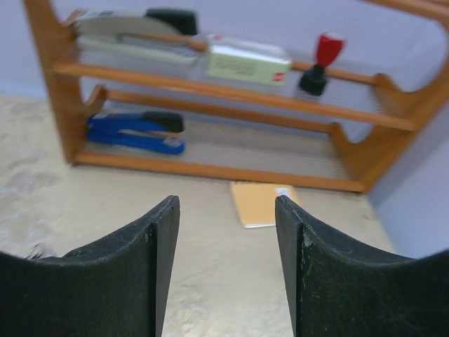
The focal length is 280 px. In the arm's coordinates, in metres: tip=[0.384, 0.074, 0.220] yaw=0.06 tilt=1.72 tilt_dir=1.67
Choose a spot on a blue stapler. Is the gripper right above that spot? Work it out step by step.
Blue stapler: pixel (149, 130)
Where the gripper would land: (189, 330)
Gap right in the image ≈ -0.097 m
Gap up in the image ≈ 0.262 m
Image right, in the arm's axes = (cos(yaw), sin(yaw)) = (cos(0.06), sin(0.06)) = (0.998, 0.060)
Image up, in the arm's axes = (-sin(yaw), cos(yaw)) = (-0.060, 0.998)
Move = gap right × image right + gap up × image up = -0.097 × (0.998, 0.060) + 0.262 × (-0.060, 0.998) = (-0.113, 0.256) m
New position = tip + move = (0.384, 0.074) + (-0.113, 0.256) = (0.271, 0.330) m
Distance to move = √((-0.113)² + 0.256²) = 0.280 m
Lined up (within 0.02 m)? 0.280 ≥ 0.02, so no
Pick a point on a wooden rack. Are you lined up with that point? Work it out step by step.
Wooden rack: pixel (365, 159)
Where the gripper would land: (189, 330)
Gap right in the image ≈ 0.275 m
Gap up in the image ≈ 0.273 m
Image right, in the arm's axes = (cos(yaw), sin(yaw)) = (cos(0.06), sin(0.06)) = (0.998, 0.060)
Image up, in the arm's axes = (-sin(yaw), cos(yaw)) = (-0.060, 0.998)
Move = gap right × image right + gap up × image up = 0.275 × (0.998, 0.060) + 0.273 × (-0.060, 0.998) = (0.258, 0.289) m
New position = tip + move = (0.384, 0.074) + (0.258, 0.289) = (0.642, 0.363) m
Distance to move = √(0.258² + 0.289²) = 0.387 m
Lined up (within 0.02 m)? 0.387 ≥ 0.02, so no
